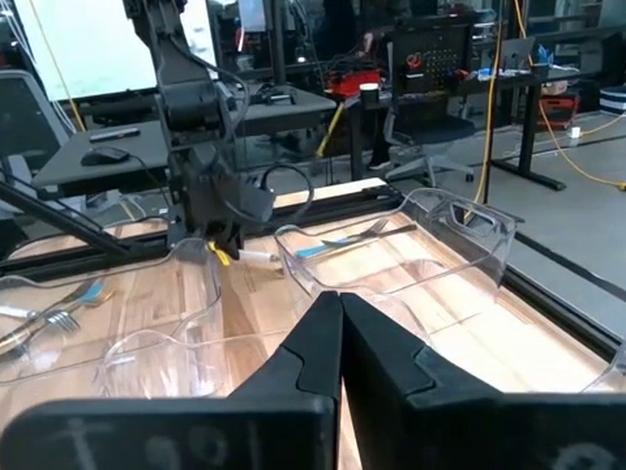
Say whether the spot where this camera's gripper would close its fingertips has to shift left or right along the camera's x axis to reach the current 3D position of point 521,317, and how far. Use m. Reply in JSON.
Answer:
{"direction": "right", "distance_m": 0.238}

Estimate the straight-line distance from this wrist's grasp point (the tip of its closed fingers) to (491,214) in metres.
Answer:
0.48

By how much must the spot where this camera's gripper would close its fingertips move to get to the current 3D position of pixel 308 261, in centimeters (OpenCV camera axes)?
(-1.6, 2.4, 55.7)

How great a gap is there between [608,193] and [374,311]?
3.44 m

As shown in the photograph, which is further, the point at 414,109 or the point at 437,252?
the point at 414,109

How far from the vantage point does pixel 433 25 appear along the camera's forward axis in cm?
222.3

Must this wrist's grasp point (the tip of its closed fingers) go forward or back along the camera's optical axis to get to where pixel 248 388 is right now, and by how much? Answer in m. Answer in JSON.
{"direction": "back", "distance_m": 0.049}

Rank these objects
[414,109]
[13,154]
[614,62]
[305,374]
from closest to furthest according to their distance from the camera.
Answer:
[305,374] < [13,154] < [414,109] < [614,62]

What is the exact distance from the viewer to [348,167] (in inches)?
134.71

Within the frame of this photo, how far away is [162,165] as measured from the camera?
101.0cm

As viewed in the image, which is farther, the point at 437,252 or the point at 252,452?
the point at 437,252

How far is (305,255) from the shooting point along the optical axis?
0.68m

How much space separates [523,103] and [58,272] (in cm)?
424.8

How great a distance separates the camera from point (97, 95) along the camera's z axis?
109.65 inches

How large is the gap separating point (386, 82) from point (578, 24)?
335.0cm

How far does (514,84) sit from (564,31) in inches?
101.27

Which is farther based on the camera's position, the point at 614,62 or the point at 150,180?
the point at 614,62

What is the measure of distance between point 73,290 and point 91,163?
21.11 inches

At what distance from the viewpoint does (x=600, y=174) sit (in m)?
3.19

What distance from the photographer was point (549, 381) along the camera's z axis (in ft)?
1.36

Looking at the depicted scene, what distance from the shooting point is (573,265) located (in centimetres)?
214.9

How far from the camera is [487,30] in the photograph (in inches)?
97.01

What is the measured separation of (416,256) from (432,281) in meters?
0.07

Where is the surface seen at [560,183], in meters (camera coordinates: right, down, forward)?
(1.774, -0.370, 3.046)

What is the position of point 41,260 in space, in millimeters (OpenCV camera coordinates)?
(-465, 44, 706)

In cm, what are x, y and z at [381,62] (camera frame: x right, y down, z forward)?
(42.9, -108.5, 264.9)

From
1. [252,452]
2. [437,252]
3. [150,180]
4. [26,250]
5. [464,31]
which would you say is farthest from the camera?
[464,31]
